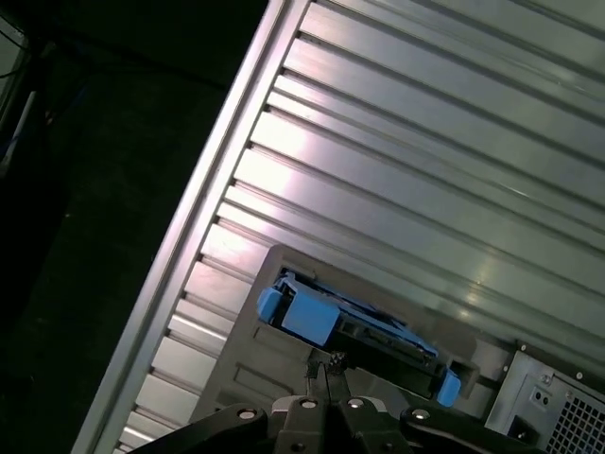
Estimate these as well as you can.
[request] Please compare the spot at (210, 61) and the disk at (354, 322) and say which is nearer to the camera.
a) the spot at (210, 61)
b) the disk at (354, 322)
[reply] b) the disk at (354, 322)
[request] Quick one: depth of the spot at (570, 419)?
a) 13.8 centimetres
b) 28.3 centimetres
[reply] b) 28.3 centimetres
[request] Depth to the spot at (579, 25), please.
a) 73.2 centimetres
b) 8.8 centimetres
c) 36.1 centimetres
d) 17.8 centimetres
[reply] c) 36.1 centimetres
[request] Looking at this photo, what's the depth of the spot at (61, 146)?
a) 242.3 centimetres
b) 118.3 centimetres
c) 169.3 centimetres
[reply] b) 118.3 centimetres
